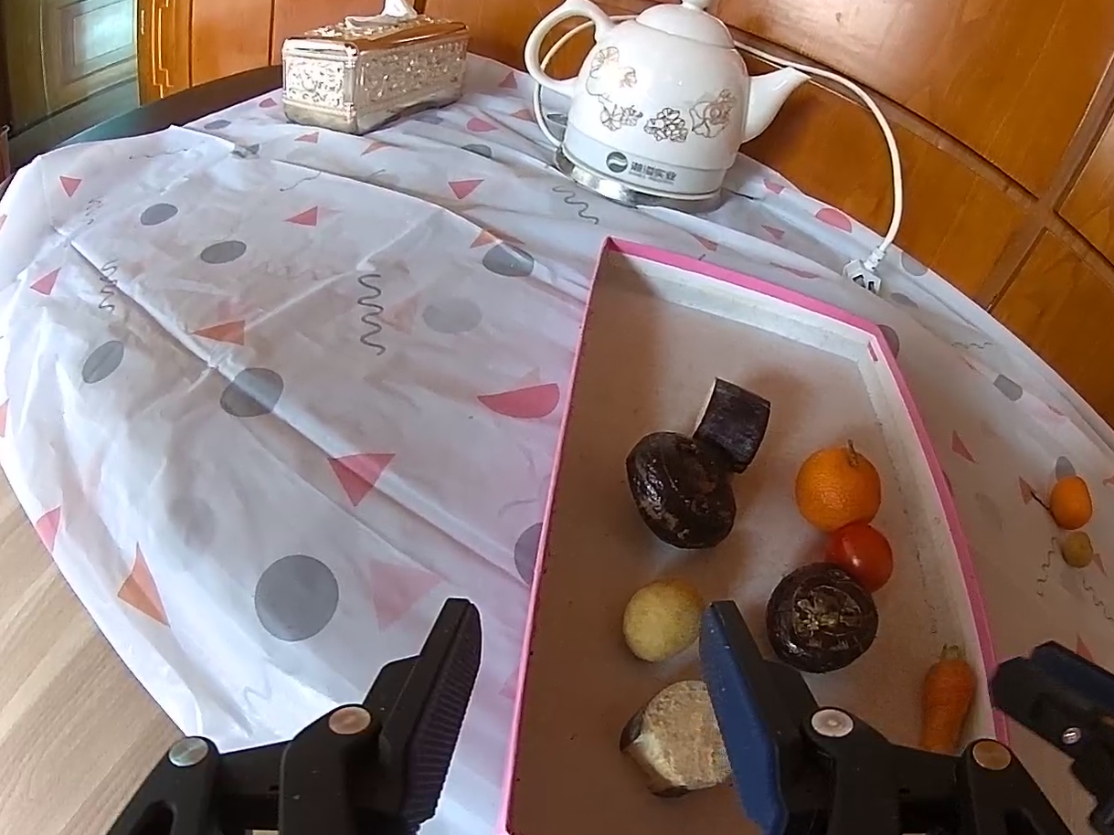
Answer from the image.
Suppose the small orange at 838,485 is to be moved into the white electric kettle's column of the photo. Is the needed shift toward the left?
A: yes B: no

A

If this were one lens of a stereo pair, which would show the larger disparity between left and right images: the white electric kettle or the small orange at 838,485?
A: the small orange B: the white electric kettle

A

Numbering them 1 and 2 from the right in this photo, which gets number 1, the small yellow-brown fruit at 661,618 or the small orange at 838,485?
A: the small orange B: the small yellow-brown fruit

A

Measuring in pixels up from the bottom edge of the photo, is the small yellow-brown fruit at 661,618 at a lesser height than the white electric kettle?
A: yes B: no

A

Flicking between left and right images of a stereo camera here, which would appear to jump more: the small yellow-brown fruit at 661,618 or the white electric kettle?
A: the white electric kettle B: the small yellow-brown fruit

B

